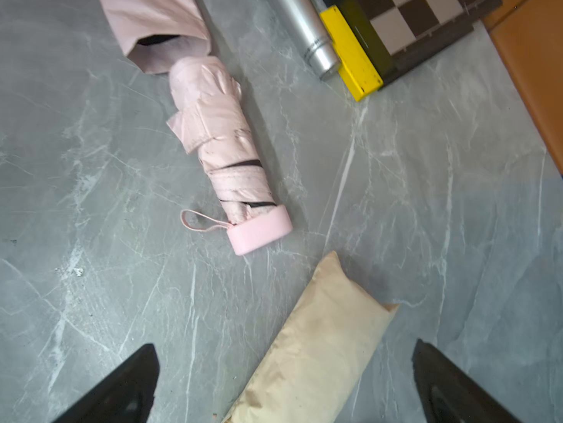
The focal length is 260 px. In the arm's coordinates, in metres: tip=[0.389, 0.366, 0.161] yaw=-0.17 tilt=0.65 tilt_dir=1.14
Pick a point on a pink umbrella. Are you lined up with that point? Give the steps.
Pink umbrella: pixel (225, 152)
Spot straight below the gripper: (259, 297)
Offset right in the picture ~ -0.032 m
Offset up in the picture ~ 0.111 m
Picture right, in the arm's axes = (cos(yaw), sin(yaw)) = (cos(-0.17), sin(-0.17)) = (0.986, -0.169)
Picture up, in the arm's axes = (-sin(yaw), cos(yaw)) = (0.169, 0.986)
Move = offset right * picture right + offset up * picture up = -0.032 * (0.986, -0.169) + 0.111 * (0.169, 0.986) = (-0.013, 0.115) m
New position = tip + move = (0.389, 0.366) + (-0.013, 0.115) = (0.376, 0.481) m
Distance to move = sqrt((-0.013)**2 + 0.115**2) = 0.116 m
Lined up (within 0.02 m)? 0.116 >= 0.02, so no
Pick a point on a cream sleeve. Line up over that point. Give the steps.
Cream sleeve: pixel (317, 356)
Spot straight below the gripper: (259, 297)
Offset right in the picture ~ 0.044 m
Offset up in the picture ~ -0.037 m
Picture right, in the arm's axes = (cos(yaw), sin(yaw)) = (cos(-0.17), sin(-0.17)) = (0.986, -0.169)
Picture up, in the arm's axes = (-sin(yaw), cos(yaw)) = (0.169, 0.986)
Move = offset right * picture right + offset up * picture up = 0.044 * (0.986, -0.169) + (-0.037) * (0.169, 0.986) = (0.037, -0.044) m
New position = tip + move = (0.389, 0.366) + (0.037, -0.044) = (0.426, 0.322) m
Distance to move = sqrt(0.037**2 + (-0.044)**2) = 0.057 m
Lined up before the move (within 0.02 m)? 0.057 >= 0.02, so no
